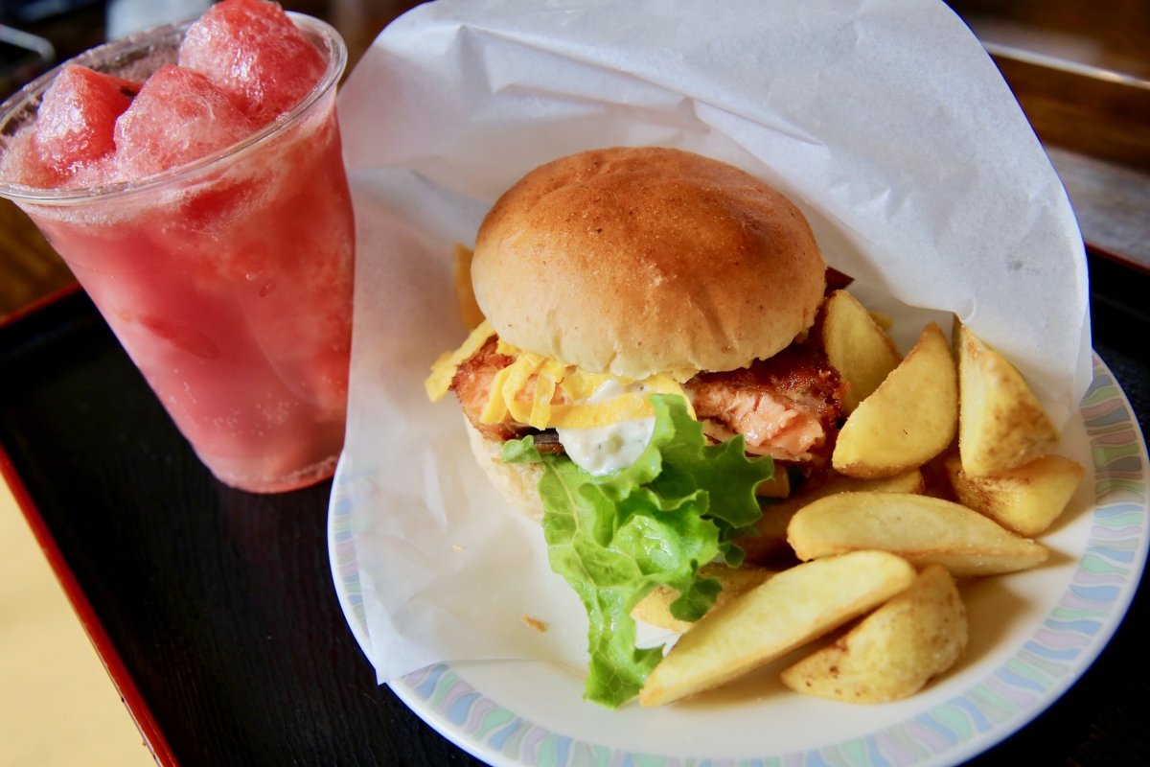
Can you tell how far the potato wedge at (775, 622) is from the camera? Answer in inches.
10.3 in.
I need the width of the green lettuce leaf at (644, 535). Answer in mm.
65 mm.
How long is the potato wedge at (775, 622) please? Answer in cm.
6.8 cm.
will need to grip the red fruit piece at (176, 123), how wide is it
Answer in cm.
3.3 cm.
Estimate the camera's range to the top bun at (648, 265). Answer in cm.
30.3 cm.
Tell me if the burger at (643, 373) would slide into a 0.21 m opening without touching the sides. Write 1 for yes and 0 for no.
1
